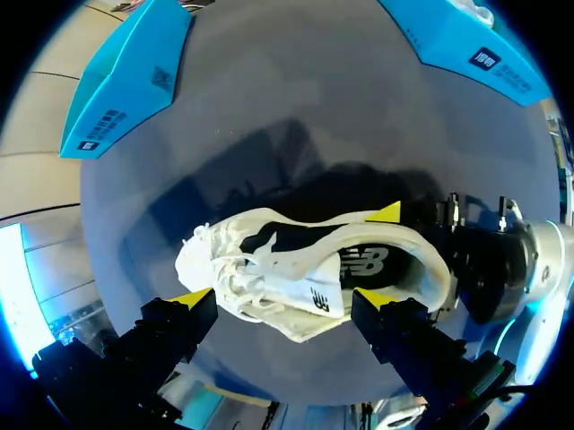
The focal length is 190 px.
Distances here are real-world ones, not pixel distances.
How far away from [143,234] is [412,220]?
16.27 inches

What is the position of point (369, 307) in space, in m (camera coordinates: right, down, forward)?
(0.043, 0.045, 0.083)

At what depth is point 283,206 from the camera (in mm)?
224

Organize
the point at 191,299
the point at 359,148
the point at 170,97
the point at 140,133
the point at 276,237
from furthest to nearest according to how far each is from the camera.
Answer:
the point at 140,133 > the point at 170,97 > the point at 359,148 > the point at 276,237 > the point at 191,299

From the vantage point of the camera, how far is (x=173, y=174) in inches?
9.95

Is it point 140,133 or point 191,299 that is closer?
point 191,299

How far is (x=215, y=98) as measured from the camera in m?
0.223

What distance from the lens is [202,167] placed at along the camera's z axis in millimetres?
241

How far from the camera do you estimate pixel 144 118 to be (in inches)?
9.79

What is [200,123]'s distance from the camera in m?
0.233

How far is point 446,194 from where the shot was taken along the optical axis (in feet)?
0.583

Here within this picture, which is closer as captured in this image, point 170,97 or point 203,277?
point 203,277

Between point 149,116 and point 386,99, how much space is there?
1.285ft

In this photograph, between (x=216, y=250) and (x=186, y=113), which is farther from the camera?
(x=186, y=113)

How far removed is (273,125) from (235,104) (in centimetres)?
6.8

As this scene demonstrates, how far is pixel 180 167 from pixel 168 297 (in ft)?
0.813

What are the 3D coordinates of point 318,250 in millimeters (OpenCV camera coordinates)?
(23, 21, 126)

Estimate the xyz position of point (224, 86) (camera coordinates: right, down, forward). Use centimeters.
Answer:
(-8.9, -19.5, 21.8)

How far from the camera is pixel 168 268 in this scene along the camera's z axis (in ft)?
0.922

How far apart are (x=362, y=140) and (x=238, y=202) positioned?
0.561 feet

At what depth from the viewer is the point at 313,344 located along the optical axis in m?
0.241

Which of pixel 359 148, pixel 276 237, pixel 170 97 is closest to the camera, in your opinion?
pixel 276 237

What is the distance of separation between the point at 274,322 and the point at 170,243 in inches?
9.26
